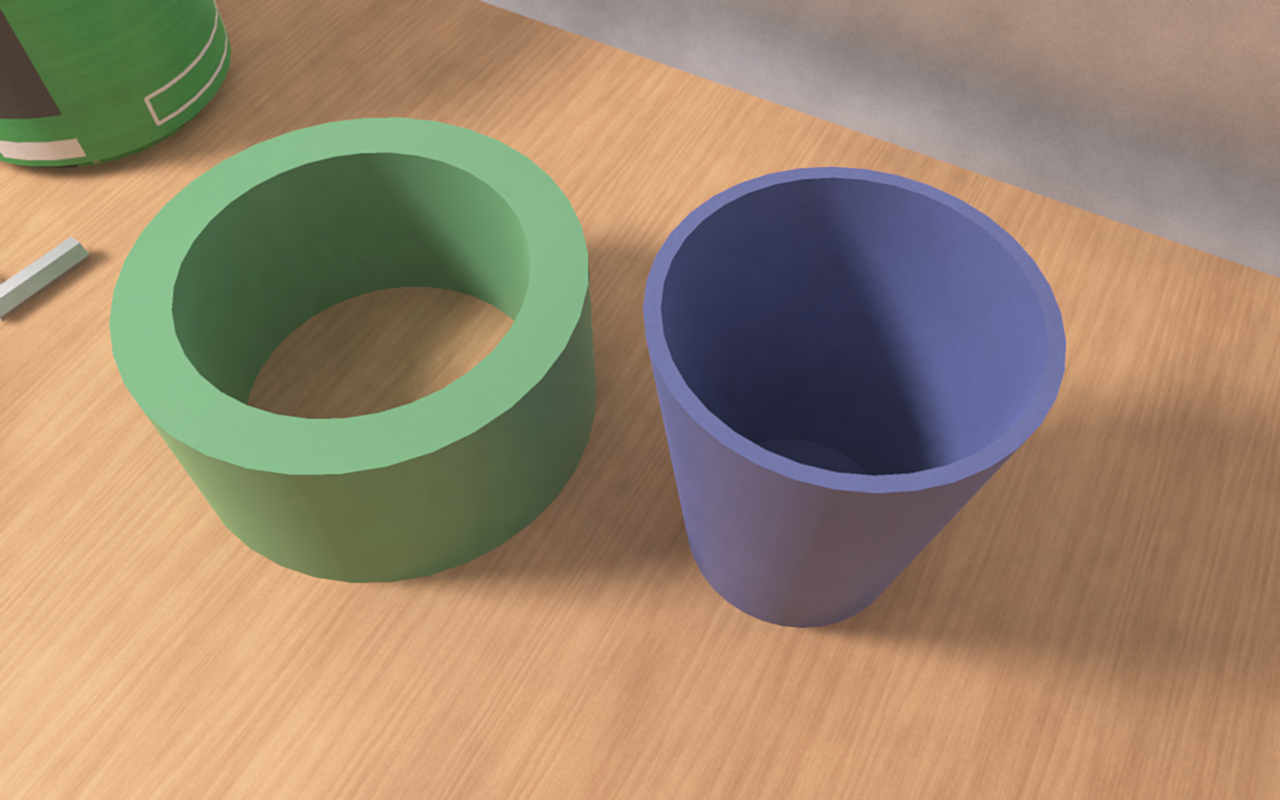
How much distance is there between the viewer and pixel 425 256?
26.9 cm

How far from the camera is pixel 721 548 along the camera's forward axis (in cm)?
19.9

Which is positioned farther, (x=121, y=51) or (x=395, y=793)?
(x=121, y=51)

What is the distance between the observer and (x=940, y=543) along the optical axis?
0.770ft

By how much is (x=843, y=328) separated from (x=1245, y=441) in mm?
114

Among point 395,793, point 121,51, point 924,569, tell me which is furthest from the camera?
point 121,51

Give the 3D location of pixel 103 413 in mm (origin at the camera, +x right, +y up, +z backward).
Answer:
(-135, -3, -255)

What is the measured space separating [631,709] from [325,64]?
23.7 centimetres

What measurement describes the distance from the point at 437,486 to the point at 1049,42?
0.222 m

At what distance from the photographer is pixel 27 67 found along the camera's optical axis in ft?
0.888

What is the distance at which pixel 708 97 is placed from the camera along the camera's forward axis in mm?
325

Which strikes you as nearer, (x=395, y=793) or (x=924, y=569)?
(x=395, y=793)

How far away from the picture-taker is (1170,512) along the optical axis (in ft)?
0.786

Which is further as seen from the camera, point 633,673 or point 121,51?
point 121,51

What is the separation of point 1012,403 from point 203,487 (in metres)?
0.163

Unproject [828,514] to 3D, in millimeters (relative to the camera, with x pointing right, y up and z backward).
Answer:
(30, -18, -162)

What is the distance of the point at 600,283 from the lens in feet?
0.919

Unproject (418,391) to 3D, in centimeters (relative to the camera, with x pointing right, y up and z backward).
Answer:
(-5.7, 0.2, -25.9)

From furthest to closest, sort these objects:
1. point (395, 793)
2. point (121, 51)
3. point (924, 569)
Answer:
point (121, 51) → point (924, 569) → point (395, 793)

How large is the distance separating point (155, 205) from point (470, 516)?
0.156m

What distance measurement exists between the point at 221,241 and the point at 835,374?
0.471ft

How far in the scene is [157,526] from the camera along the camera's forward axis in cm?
23.7

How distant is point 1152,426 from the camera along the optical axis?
253mm
